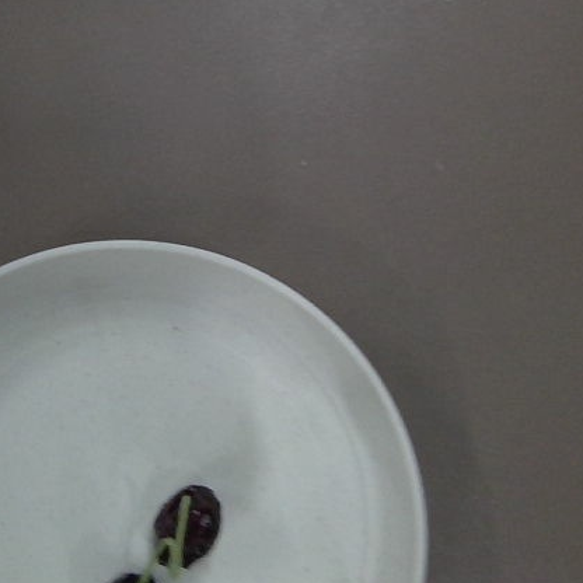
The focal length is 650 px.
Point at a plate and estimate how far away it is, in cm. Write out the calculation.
Location: (91, 379)
Edges: (119, 241), (119, 573)
Size in pixels = 573 - 241 = 332 px
Real size ≈ 11.8 cm
Depth = focal length × real size / size in pixels = 650 × 11.8 / 332 = 23.1 cm
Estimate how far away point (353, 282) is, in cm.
24.7
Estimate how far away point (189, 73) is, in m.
0.25
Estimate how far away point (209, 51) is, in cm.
25.4
